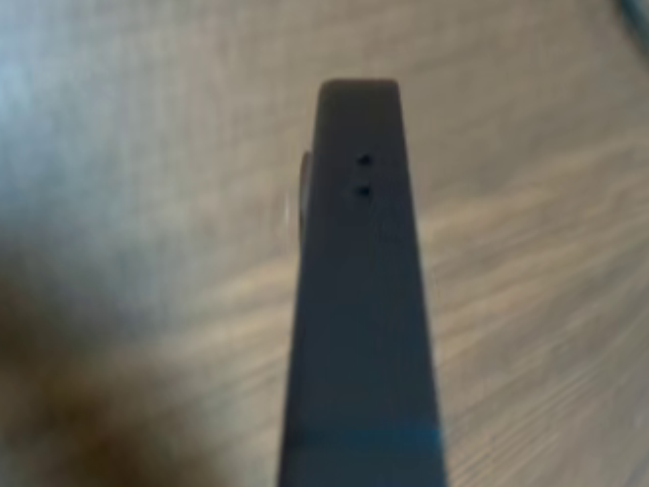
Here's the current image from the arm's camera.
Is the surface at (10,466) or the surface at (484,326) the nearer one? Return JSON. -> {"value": "surface at (10,466)"}
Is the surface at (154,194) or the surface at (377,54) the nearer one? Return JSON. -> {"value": "surface at (154,194)"}
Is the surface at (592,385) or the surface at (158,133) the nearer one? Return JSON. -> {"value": "surface at (158,133)"}
